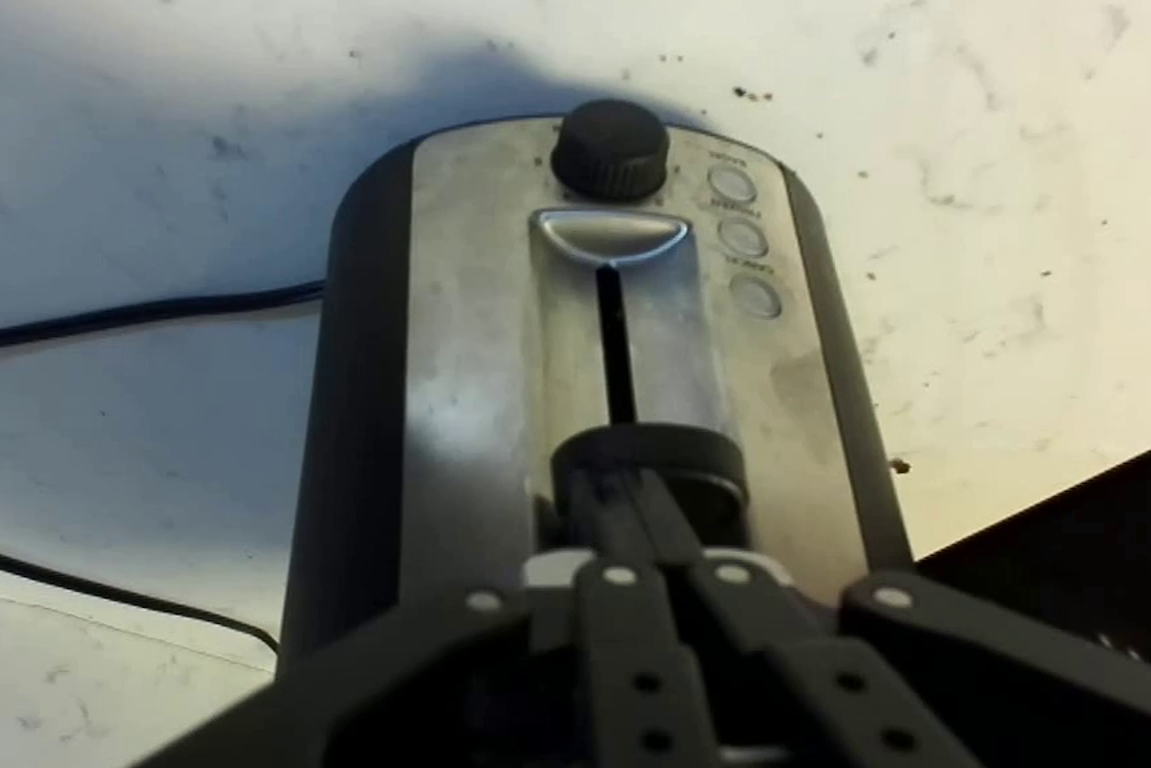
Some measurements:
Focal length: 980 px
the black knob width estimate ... 2.7 cm
